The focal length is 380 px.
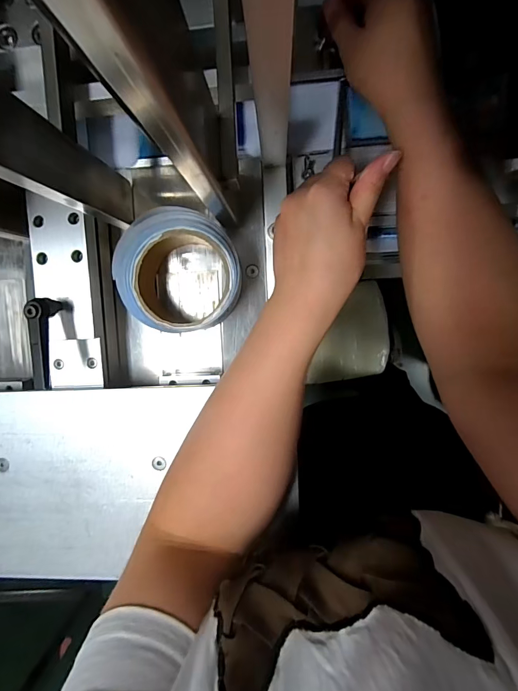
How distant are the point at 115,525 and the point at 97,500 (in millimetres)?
27

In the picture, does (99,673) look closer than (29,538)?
Yes

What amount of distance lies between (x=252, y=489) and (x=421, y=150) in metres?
0.27

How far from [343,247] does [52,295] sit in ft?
0.81

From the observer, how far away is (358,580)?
0.22 metres

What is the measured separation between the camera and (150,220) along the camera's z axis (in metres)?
0.32

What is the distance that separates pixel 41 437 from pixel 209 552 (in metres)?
0.19

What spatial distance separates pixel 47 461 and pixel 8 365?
0.11 meters

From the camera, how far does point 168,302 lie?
37.2 centimetres

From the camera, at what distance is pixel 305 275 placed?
0.27 meters

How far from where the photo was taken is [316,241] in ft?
0.86

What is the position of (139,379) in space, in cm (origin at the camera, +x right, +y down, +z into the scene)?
(-12.1, 3.2, 38.2)

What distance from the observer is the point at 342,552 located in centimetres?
23.3

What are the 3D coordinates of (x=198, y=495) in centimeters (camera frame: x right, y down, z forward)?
(-4.4, 10.5, 27.6)

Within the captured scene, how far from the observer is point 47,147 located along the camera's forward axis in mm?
227

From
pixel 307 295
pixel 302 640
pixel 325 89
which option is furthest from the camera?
pixel 325 89

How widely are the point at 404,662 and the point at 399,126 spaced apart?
31.4cm

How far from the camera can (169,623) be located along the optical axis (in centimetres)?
22.7

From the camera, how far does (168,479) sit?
0.956 ft

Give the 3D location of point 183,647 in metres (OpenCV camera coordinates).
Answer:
(-0.043, 0.168, 0.221)

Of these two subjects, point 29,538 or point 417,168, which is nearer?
point 417,168

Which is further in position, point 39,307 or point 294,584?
point 39,307

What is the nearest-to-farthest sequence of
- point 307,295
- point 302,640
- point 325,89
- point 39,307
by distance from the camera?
1. point 302,640
2. point 307,295
3. point 39,307
4. point 325,89
